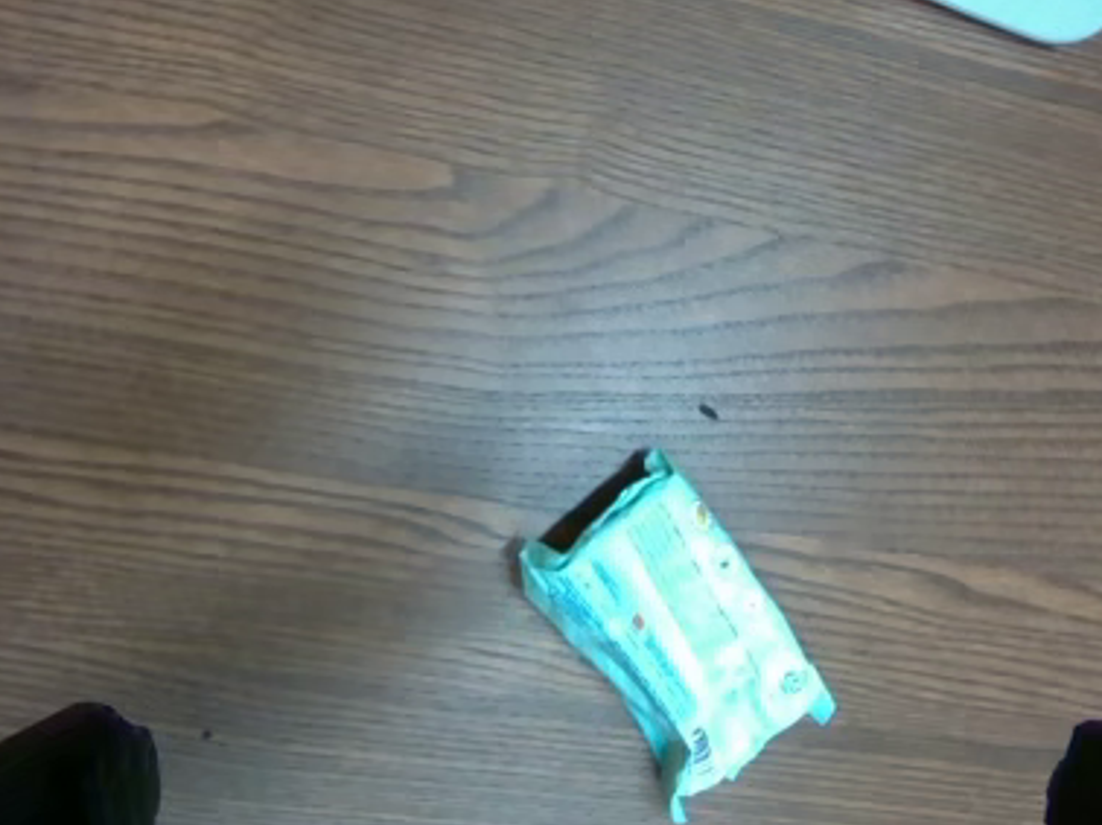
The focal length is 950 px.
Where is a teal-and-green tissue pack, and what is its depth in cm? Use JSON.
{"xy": [639, 581], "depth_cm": 33.7}
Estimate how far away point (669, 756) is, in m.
0.357
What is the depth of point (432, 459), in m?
0.352
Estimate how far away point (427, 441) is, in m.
0.352
